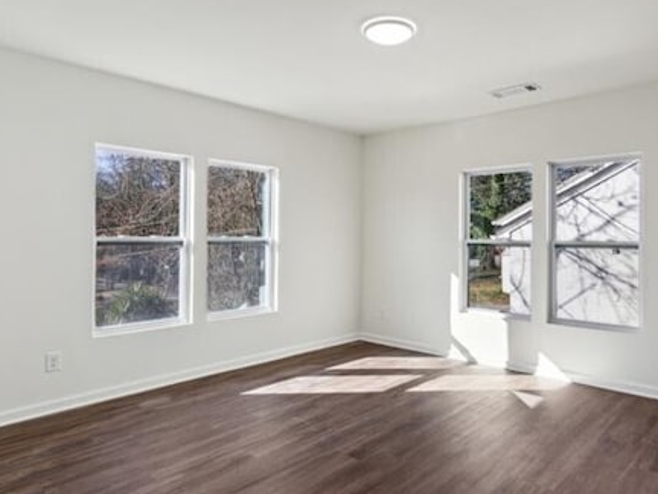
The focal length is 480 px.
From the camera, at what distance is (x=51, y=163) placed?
3.74 m

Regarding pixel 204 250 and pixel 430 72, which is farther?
pixel 204 250

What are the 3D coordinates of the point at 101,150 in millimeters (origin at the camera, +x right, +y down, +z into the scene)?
(-1794, -777, 4069)

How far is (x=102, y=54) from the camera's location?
11.7 feet

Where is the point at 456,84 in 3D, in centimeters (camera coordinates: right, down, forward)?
(108, -136, 393)

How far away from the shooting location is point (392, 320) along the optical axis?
5.74 meters

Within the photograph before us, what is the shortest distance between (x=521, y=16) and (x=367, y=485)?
273 centimetres

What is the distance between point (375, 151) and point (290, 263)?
69.0 inches

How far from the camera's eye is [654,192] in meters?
3.66

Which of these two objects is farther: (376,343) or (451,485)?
(376,343)

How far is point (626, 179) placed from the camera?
389 cm

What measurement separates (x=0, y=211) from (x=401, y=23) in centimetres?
294

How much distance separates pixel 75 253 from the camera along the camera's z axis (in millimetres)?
3889

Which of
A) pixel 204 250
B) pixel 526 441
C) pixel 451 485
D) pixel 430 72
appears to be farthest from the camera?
pixel 204 250

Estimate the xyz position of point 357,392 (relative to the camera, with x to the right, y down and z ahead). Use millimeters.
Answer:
(250, 1202, 4041)

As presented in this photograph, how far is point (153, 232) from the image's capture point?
14.4 ft

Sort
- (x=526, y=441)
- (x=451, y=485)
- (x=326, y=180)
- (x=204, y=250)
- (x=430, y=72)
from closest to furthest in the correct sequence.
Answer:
(x=451, y=485), (x=526, y=441), (x=430, y=72), (x=204, y=250), (x=326, y=180)

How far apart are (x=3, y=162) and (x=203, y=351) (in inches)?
85.5

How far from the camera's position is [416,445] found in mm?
2994

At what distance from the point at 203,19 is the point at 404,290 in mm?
3637

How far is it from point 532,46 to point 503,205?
1.98 meters

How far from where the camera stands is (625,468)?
2.57m
